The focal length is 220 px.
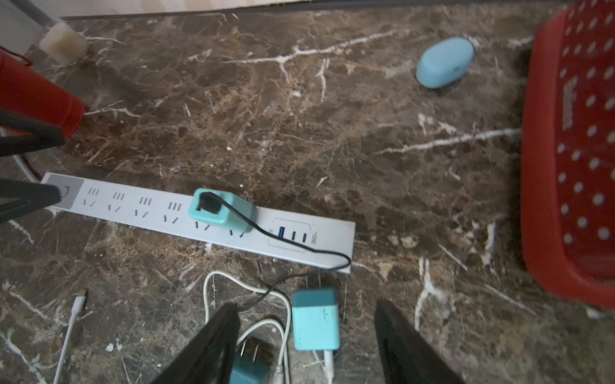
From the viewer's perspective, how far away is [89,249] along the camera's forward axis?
0.938ft

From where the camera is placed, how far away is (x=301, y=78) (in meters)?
0.306

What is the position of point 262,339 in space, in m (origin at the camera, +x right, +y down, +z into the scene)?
(-0.045, 0.140, 0.217)

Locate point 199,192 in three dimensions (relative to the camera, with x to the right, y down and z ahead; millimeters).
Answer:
(-93, 1, 187)

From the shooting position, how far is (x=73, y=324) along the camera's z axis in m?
0.257

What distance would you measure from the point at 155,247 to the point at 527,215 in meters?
0.392

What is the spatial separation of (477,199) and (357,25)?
0.895ft

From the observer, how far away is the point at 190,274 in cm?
25.0

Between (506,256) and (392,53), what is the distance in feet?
0.841

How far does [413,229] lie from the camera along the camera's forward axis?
0.220 metres

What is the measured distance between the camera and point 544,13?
265 mm

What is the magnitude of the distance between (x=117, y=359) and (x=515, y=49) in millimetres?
567

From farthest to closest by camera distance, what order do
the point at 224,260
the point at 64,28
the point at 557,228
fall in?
the point at 64,28, the point at 224,260, the point at 557,228

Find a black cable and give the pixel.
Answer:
(299,245)

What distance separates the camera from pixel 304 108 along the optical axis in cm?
28.9

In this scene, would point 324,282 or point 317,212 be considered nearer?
point 324,282

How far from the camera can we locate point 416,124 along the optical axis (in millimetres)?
253

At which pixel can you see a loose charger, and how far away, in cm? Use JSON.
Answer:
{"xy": [316, 319], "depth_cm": 18.9}

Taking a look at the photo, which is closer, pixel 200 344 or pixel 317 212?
pixel 200 344
